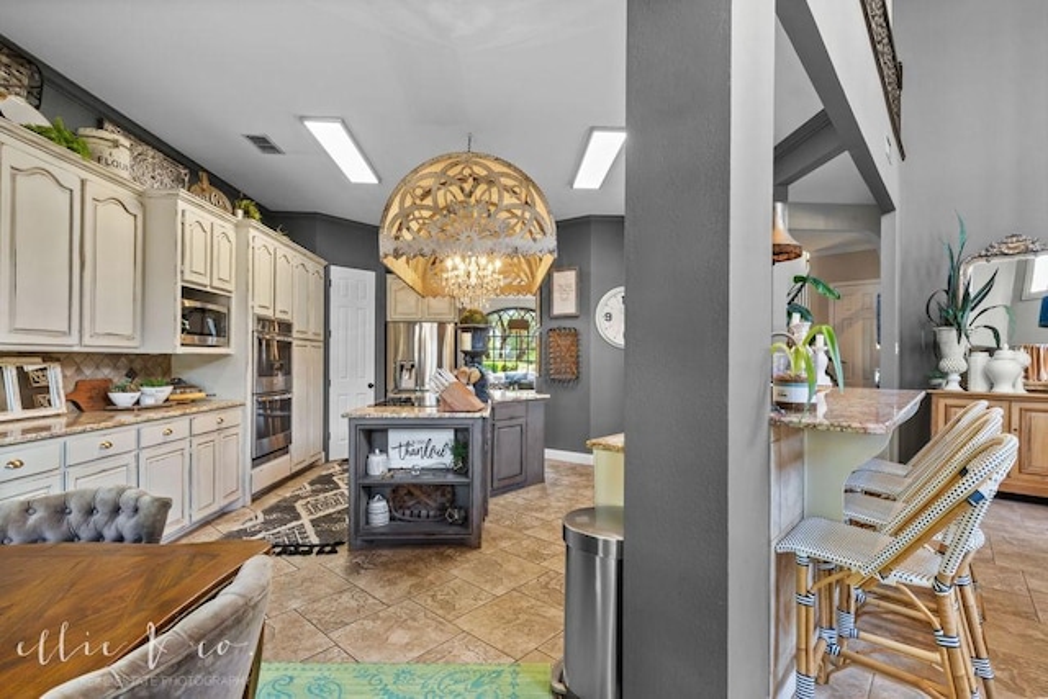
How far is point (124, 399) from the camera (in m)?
3.309
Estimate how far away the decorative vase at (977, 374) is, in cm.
418.4
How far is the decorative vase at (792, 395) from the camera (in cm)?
156.6
